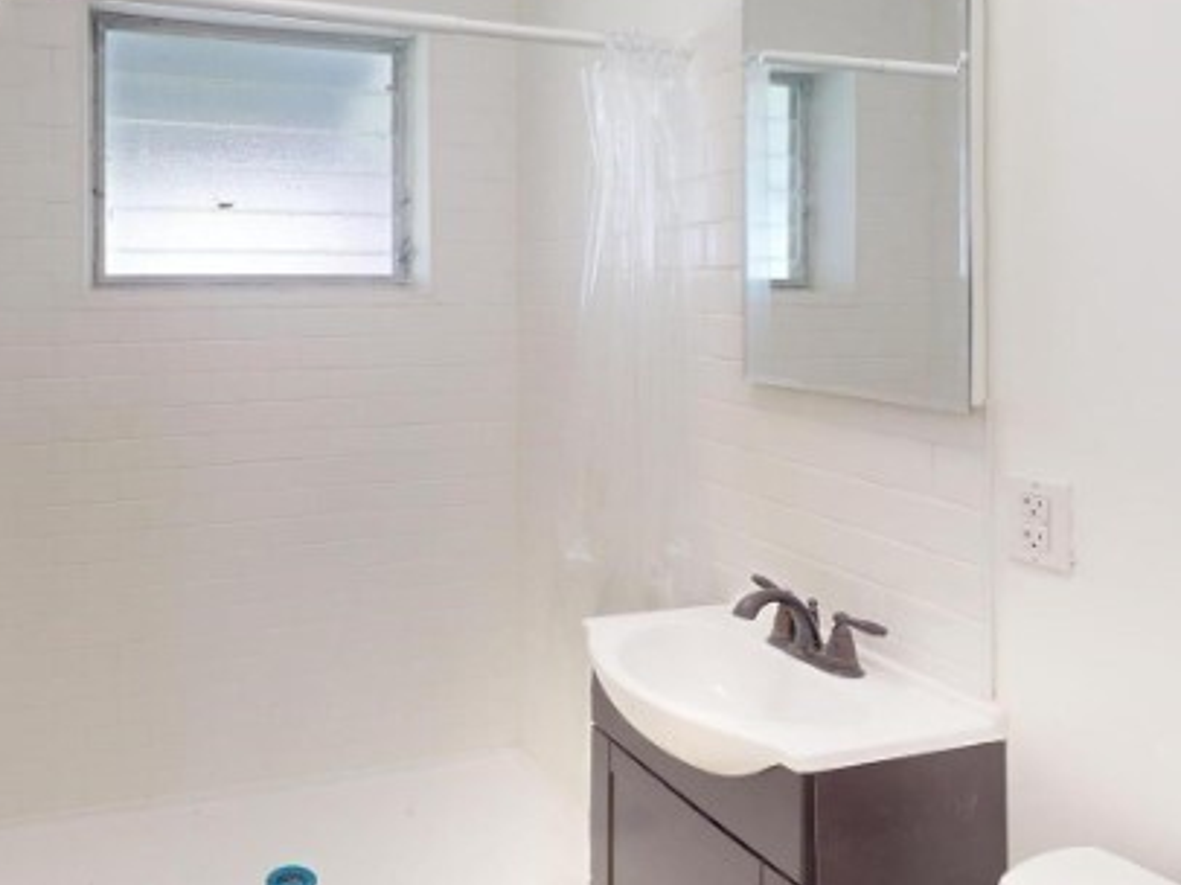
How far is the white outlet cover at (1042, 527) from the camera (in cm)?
146.7
